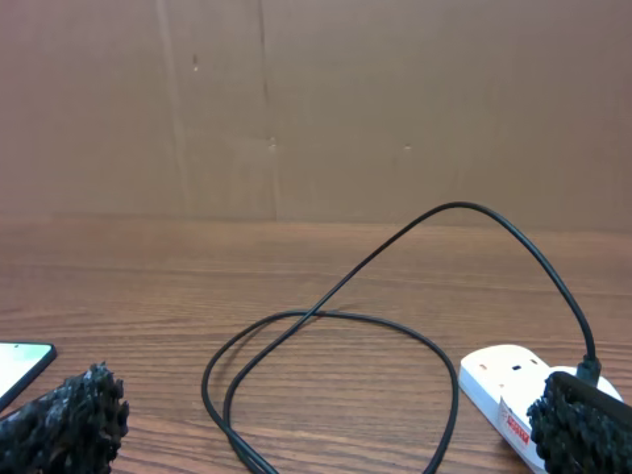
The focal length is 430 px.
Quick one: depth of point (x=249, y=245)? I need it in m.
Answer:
0.59 m
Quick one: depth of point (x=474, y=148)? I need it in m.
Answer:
0.57 m
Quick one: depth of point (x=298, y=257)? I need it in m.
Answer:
0.55 m
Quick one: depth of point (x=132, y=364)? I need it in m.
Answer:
0.38 m
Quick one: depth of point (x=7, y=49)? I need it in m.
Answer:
0.63 m
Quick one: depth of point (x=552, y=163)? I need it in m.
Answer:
0.56 m
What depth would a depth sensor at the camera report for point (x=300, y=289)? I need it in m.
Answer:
0.48 m
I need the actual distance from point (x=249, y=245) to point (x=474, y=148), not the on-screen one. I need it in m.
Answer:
0.33 m
